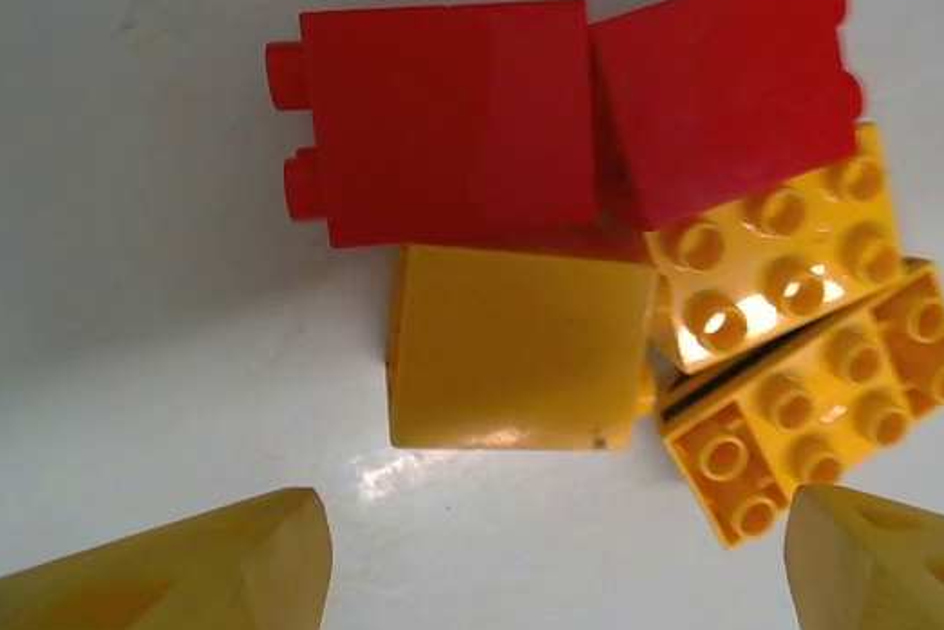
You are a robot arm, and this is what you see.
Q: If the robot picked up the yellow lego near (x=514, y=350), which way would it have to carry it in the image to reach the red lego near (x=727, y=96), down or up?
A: up
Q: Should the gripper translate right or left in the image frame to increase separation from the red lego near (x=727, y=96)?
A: left
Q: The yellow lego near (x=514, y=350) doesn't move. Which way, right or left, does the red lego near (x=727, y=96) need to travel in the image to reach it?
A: left
